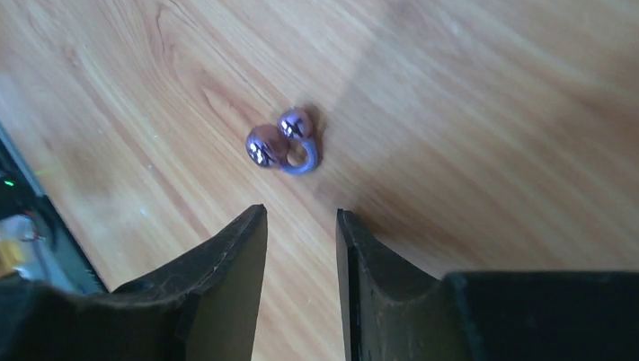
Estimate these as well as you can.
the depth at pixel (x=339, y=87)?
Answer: Its depth is about 0.131 m.
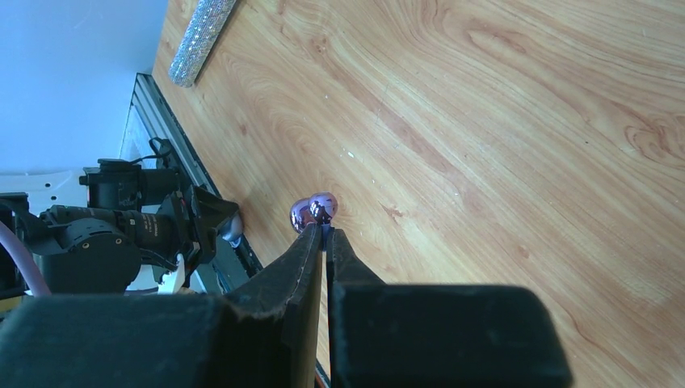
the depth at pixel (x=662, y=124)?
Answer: Its depth is about 0.191 m.
